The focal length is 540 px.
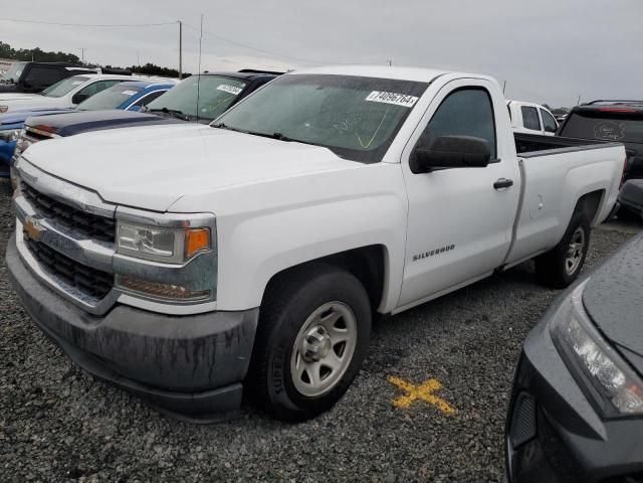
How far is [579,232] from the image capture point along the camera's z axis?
495 cm

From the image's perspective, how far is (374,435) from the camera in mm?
2619

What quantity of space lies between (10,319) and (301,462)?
88.2 inches

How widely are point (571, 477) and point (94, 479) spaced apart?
1.80 metres

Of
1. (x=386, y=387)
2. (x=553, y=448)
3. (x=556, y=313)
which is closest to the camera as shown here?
(x=553, y=448)

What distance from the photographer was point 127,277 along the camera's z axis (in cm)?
211

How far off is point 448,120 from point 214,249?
1.92 meters

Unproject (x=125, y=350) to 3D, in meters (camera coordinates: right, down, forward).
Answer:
(-0.76, 0.42, 2.08)

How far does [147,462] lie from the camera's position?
2.33 meters

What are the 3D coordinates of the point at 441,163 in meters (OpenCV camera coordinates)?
(0.64, -0.42, 2.88)

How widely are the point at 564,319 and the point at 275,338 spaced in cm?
115

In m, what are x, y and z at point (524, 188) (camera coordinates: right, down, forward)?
(1.46, -0.38, 3.86)

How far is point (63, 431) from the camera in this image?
2.47 meters

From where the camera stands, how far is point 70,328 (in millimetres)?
2234

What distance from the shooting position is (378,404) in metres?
2.87

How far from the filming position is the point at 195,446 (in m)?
2.47

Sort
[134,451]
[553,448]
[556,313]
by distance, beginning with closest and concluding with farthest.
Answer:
1. [553,448]
2. [556,313]
3. [134,451]

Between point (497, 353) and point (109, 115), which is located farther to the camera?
point (109, 115)

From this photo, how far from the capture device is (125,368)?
2129 millimetres

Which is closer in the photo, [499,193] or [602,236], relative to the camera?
[499,193]

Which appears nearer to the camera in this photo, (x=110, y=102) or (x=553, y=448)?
(x=553, y=448)

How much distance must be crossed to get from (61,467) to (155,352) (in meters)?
0.73

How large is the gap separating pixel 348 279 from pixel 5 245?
3.71 meters
